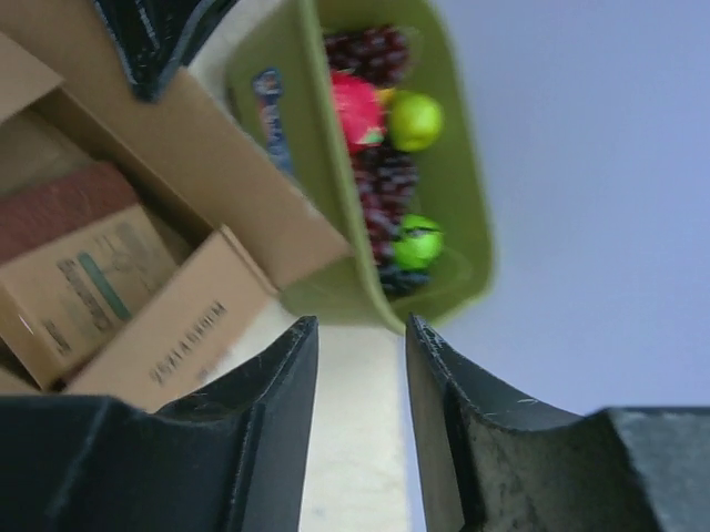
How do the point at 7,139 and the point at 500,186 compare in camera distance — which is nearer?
the point at 7,139

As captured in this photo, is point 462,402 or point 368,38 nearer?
point 462,402

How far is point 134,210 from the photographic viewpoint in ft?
1.021

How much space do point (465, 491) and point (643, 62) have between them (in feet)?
1.889

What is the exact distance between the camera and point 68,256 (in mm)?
277

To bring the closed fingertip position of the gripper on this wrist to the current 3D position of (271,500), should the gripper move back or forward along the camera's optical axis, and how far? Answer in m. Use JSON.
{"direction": "back", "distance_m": 0.071}

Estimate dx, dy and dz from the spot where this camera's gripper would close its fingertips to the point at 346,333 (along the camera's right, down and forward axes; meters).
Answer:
(-0.022, 0.063, 0.441)

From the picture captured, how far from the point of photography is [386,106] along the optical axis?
572 mm

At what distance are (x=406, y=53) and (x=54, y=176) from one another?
16.26 inches

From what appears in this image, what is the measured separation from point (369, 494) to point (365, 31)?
23.58 inches

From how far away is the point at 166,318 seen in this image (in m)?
0.273

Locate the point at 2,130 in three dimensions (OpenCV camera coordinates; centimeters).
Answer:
(-23.7, -9.4, 28.3)

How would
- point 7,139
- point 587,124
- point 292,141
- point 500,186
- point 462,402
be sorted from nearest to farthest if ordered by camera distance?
point 462,402, point 7,139, point 292,141, point 587,124, point 500,186

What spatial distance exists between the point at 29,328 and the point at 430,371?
0.883 ft

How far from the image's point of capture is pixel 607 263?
49.7cm

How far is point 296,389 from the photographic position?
10.4 centimetres

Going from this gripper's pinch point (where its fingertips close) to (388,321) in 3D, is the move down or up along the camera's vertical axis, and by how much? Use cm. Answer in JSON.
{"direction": "down", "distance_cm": 2.7}

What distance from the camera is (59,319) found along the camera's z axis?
0.269 meters

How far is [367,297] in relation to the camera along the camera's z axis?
39.7 cm

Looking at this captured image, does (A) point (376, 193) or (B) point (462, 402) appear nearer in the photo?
(B) point (462, 402)

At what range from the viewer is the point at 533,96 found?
56.3 centimetres

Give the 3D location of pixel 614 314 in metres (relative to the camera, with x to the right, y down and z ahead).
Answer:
(0.283, 0.047, 0.490)

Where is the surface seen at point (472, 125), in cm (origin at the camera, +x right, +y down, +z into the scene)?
(14.1, -19.2, 56.7)

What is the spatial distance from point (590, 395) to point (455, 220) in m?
0.275

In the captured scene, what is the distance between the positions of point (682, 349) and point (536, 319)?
0.154 meters

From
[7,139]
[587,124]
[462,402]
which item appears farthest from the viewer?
[587,124]

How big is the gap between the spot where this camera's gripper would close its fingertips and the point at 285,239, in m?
0.160
